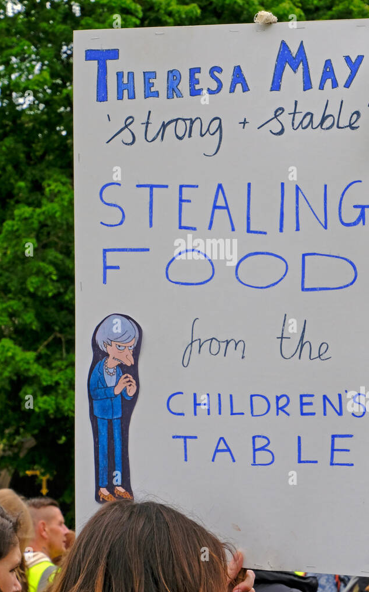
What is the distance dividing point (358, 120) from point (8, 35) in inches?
427

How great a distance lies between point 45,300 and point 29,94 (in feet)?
8.92

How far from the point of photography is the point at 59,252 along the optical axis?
12599 millimetres

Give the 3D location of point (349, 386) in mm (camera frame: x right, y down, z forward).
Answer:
(407, 223, 2416)

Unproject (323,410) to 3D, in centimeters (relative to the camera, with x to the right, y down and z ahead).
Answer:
(34, 28, 242)

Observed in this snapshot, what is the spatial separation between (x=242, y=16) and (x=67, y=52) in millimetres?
2449

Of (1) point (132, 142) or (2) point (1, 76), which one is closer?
(1) point (132, 142)

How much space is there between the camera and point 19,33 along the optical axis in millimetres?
12659

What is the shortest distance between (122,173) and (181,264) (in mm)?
294

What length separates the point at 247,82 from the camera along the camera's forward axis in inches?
101

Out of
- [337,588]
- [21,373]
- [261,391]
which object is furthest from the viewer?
[21,373]

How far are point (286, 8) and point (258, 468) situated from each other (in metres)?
10.8

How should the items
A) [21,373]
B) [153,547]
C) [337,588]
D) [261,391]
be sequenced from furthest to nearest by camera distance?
[21,373] > [337,588] > [261,391] > [153,547]

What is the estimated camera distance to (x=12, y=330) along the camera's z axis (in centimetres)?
1310

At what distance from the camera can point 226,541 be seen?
95.4 inches

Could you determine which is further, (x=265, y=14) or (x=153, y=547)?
(x=265, y=14)

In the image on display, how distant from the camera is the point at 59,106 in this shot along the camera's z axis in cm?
1294

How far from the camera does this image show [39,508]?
5763 millimetres

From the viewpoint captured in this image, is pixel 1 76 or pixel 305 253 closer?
pixel 305 253

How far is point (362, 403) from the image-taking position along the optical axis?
7.90 feet

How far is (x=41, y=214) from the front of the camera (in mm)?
11938

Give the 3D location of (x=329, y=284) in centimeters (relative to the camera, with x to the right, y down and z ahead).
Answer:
(36, -3, 245)

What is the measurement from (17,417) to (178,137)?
1060cm
